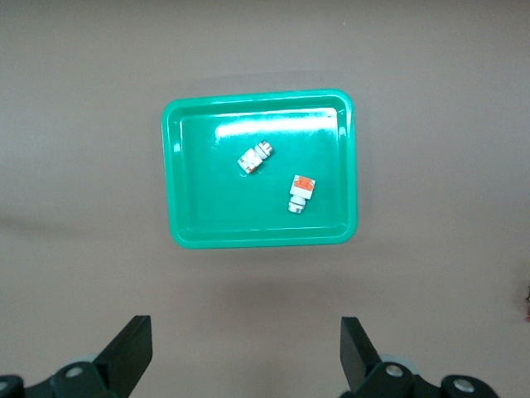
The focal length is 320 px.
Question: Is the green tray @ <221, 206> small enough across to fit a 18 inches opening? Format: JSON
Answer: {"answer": true}

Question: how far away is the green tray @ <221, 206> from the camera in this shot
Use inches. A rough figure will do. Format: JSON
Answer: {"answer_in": 23}

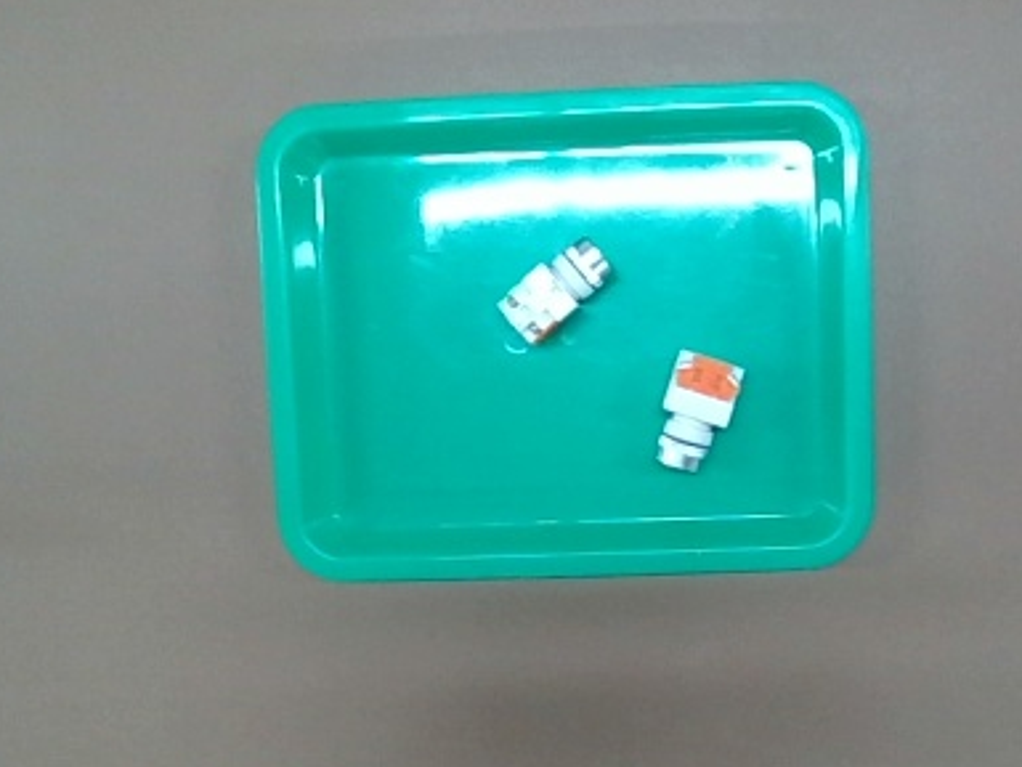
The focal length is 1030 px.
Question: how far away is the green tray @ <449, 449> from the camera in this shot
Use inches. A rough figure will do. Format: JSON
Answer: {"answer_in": 24}

